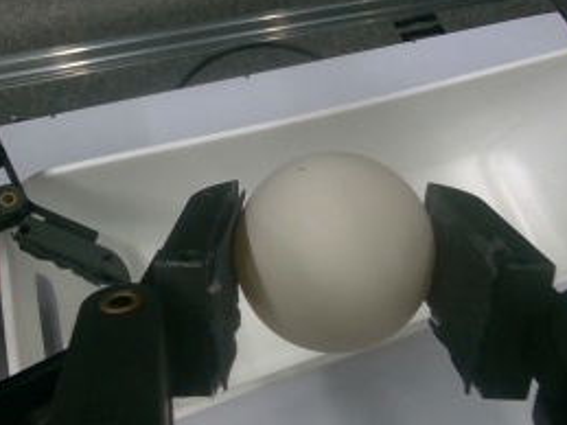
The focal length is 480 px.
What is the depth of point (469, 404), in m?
0.241
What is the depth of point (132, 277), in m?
0.255
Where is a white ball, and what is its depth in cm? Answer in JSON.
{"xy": [333, 231], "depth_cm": 8.4}
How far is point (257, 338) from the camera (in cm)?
25.1
